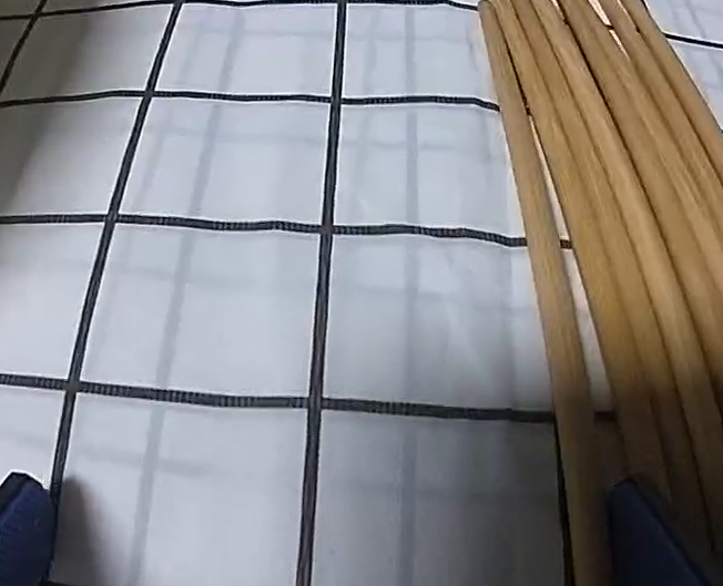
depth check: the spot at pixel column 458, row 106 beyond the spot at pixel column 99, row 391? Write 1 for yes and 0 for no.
1
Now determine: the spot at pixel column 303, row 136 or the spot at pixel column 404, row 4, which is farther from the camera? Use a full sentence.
Seen from the camera, of the spot at pixel column 303, row 136 and the spot at pixel column 404, row 4 the further one is the spot at pixel column 404, row 4.
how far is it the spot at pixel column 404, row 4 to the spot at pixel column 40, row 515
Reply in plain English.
Straight-line distance, the spot at pixel column 404, row 4 to the spot at pixel column 40, row 515: 157 millimeters.
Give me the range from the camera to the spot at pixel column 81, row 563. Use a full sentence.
From the lens, the spot at pixel column 81, row 563 is about 105 millimeters away.
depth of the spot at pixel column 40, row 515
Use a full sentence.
The spot at pixel column 40, row 515 is at a depth of 101 millimeters.
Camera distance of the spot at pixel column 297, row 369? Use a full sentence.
Along the camera's viewing axis, the spot at pixel column 297, row 369 is 126 millimeters out.
